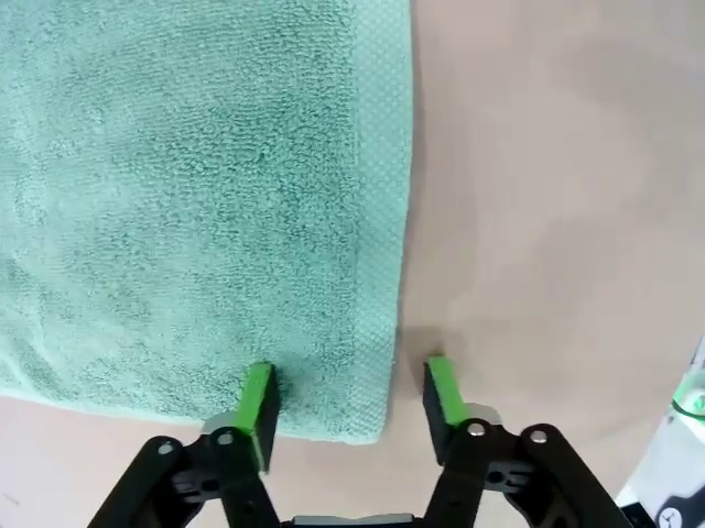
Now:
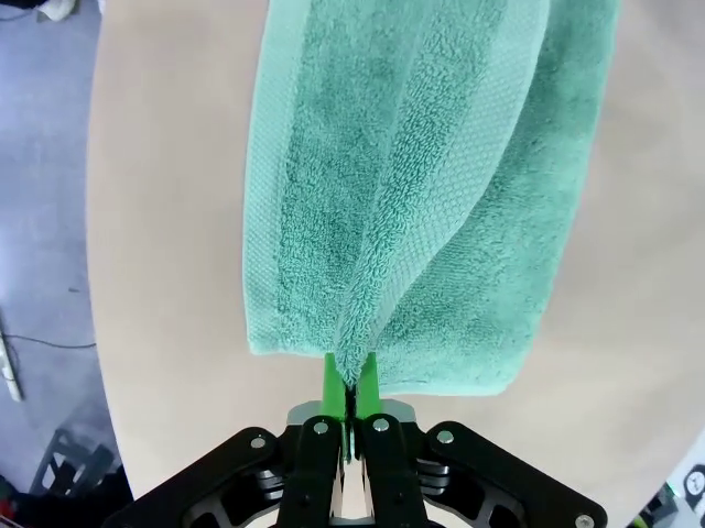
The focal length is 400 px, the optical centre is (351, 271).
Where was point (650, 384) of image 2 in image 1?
[375, 453]
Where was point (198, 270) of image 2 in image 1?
out of view
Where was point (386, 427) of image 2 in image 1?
on the gripper
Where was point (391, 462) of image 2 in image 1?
on the gripper
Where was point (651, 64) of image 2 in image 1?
out of view
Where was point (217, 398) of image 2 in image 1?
out of view
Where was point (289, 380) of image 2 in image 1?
out of view
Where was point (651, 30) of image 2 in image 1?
out of view
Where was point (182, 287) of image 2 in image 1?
out of view
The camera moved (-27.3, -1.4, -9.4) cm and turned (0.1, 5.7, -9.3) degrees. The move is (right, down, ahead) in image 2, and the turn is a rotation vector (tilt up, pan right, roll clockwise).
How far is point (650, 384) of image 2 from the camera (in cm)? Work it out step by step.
In image 1: (375, 453)
Lens distortion: too large to triangulate
Depth by eye: about 26.2 cm
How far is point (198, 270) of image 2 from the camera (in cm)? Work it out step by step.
In image 1: out of view, so can't triangulate
Depth by eye: about 21.2 cm
